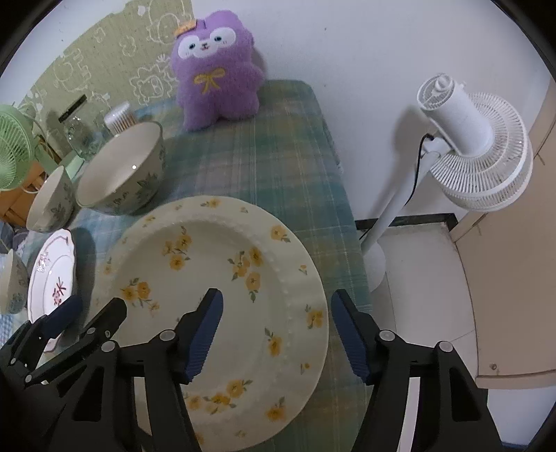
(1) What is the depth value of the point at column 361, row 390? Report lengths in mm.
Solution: 123 mm.
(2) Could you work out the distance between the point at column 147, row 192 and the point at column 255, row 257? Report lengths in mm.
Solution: 136 mm.
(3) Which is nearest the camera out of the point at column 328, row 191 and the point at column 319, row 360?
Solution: The point at column 319, row 360.
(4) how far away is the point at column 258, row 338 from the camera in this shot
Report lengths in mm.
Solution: 139 mm.
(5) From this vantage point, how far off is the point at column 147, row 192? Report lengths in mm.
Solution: 189 mm.
